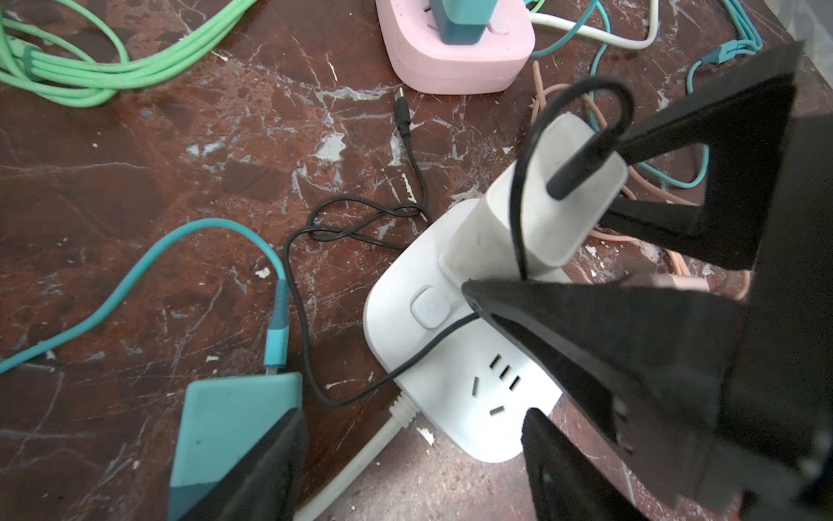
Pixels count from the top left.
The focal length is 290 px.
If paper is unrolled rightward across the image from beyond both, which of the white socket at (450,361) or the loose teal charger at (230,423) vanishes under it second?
the white socket
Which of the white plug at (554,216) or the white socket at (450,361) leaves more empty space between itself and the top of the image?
the white socket
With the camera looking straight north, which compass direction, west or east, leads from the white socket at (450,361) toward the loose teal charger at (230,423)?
west
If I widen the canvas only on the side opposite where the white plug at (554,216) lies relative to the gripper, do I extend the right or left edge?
left
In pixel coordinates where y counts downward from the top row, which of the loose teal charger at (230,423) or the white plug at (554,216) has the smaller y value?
the white plug
